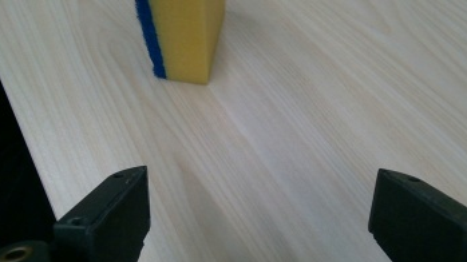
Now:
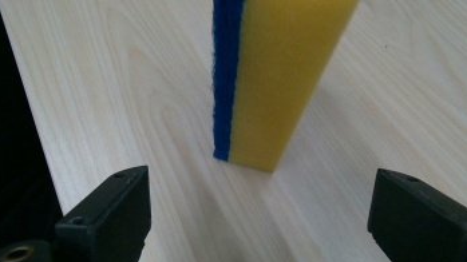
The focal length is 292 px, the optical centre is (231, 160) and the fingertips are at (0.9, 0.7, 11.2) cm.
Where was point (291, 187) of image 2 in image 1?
[226, 100]
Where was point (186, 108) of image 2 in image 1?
[131, 41]
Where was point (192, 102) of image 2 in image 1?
[135, 35]
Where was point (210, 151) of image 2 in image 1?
[152, 73]
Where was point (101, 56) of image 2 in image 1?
[52, 4]
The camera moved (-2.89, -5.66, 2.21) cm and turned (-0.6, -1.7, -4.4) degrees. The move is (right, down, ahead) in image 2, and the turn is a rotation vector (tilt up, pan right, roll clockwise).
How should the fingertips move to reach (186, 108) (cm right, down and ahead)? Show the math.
Same point in image 1: (131, 41)
Lens distortion: small
Without the rotation = (131, 41) rotated by (0.6, 1.7, 4.4) degrees = (150, 32)
Disparity in y = 32 − 108 = -76 px
Pixels from centre = 32 − 160 = -128 px
Depth = (focal length × move down − pixels from centre × move ahead) ÷ disparity = (292 × (-5.66) − (-128) × 2.21) ÷ (-76) = (-1652.72 − (-282.88)) ÷ (-76) = -1369.84 ÷ (-76) = 18.0 cm
Right of the camera = (x − centre x) × depth ÷ focal length = (186 − 231) × 18.0 ÷ 292 = -2.8 cm
Down from the camera = (y − centre y) × depth ÷ focal length = (108 − 160) × 18.0 ÷ 292 = -3.2 cm
From the fingertips = (right, down, depth) − fingertips = (-2.8, -3.2, 18.0) − (0.9, 0.7, 11.2) = (-3.7, -3.9, 6.8) cm
If I closed now, would that point be between the fingertips? no
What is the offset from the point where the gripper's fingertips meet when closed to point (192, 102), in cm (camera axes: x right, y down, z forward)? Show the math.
Same point in image 1: (135, 35)
Lens distortion: small
Without the rotation = (135, 35) rotated by (0.6, 1.7, 4.4) degrees = (154, 26)
Disparity in y = 26 − 102 = -76 px
Pixels from centre = 26 − 160 = -134 px
Depth = (focal length × move down − pixels from centre × move ahead) ÷ disparity = (292 × (-5.66) − (-134) × 2.21) ÷ (-76) = (-1652.72 − (-296.14)) ÷ (-76) = -1356.58 ÷ (-76) = 17.8 cm
Right of the camera = (x − centre x) × depth ÷ focal length = (192 − 231) × 17.8 ÷ 292 = -2.4 cm
Down from the camera = (y − centre y) × depth ÷ focal length = (102 − 160) × 17.8 ÷ 292 = -3.5 cm
From the fingertips = (right, down, depth) − fingertips = (-2.4, -3.5, 17.8) − (0.9, 0.7, 11.2) = (-3.3, -4.2, 6.6) cm
If I closed now, would that point be between the fingertips? no
